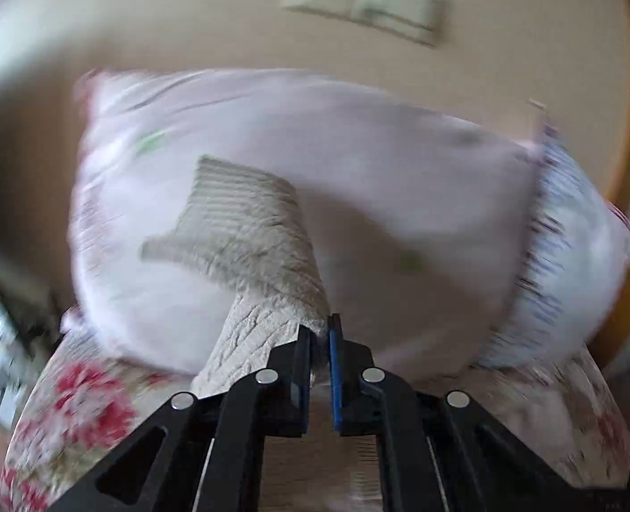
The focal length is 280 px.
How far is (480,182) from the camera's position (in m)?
0.217

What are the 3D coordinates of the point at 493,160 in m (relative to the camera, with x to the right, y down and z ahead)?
(0.174, -0.094, 0.216)

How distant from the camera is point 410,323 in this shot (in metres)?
0.253

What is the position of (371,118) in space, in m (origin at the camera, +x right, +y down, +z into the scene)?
(0.045, -0.111, 0.199)

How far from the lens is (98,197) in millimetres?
197

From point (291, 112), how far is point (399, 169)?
0.097m

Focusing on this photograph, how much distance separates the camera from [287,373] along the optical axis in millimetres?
82

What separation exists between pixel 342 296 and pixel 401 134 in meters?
0.145

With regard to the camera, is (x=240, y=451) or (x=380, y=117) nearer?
(x=240, y=451)

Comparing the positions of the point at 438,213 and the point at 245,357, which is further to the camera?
the point at 438,213

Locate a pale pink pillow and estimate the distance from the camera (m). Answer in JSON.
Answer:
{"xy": [276, 142], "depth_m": 0.195}

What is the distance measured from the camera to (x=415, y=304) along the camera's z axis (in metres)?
0.245

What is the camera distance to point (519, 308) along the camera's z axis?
1.026 ft

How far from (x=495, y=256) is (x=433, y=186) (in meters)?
0.114

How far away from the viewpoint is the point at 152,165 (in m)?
0.191

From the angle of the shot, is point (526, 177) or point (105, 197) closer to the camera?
point (105, 197)

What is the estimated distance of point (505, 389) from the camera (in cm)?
32.0

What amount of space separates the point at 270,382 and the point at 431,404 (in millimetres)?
48

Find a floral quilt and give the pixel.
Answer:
(81, 406)
